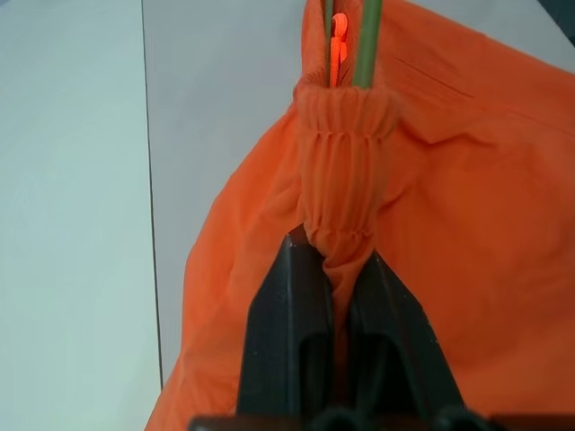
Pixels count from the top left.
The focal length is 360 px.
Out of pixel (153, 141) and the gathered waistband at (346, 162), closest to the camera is the gathered waistband at (346, 162).
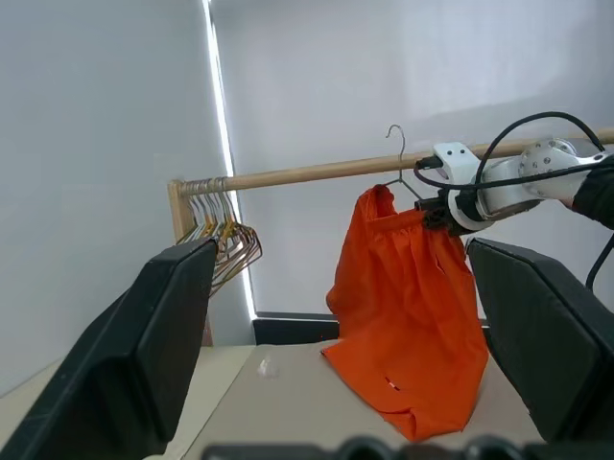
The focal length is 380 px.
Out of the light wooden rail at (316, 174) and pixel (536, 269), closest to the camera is pixel (536, 269).
